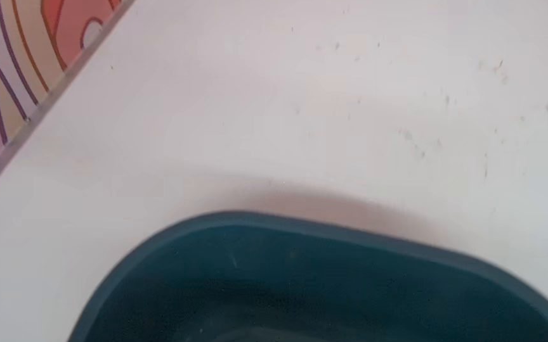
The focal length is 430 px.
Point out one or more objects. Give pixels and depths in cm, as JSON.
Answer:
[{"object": "storage box", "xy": [316, 232], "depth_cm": 15.5}]

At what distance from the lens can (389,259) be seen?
0.495 ft

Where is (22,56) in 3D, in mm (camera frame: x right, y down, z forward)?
(-191, -81, 317)

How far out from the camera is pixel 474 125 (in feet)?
0.824

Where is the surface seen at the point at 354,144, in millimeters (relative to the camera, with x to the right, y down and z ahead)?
(47, -15, 248)

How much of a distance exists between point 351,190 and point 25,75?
0.262 m

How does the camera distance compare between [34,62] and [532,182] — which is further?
[34,62]

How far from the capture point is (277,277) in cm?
17.6

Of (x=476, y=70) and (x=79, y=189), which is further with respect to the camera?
(x=476, y=70)

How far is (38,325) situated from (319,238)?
0.143 metres

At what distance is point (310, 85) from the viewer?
27.7cm

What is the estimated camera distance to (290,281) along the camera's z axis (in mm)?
176

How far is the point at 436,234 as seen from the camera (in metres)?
0.214

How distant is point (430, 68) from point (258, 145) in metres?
0.124

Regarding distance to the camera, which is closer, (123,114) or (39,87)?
(123,114)

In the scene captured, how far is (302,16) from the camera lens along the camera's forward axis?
12.47 inches

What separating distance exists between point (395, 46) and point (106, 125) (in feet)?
0.650

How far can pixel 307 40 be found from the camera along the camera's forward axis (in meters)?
0.302
